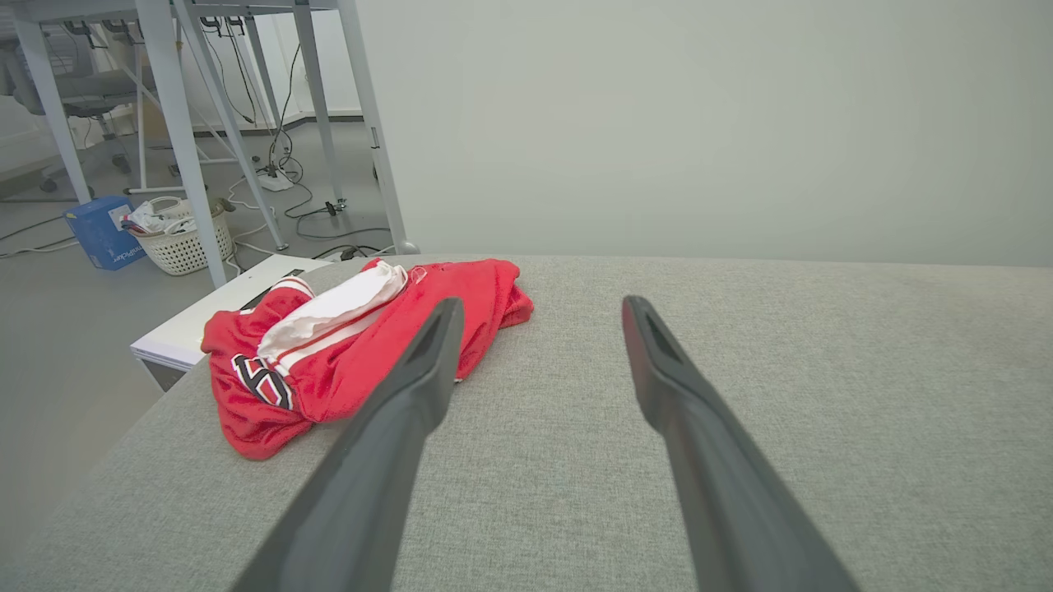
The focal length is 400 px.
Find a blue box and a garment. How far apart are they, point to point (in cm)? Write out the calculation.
Blue box: at (111, 247), depth ≈ 119.1 cm
Garment: at (305, 352), depth ≈ 26.6 cm
Gap in the image plane ≈ 115.0 cm
Depth gap = 119.1 − 26.6 = 92.5 cm
Total distance = √(gap in the image plane² + depth gap²) = √(115.0² + 92.5²) = 147.6 cm
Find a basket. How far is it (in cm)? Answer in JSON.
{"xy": [173, 249], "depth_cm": 113.0}
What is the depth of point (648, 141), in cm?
59.7
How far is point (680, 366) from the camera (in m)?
0.080
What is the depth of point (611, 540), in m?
0.207
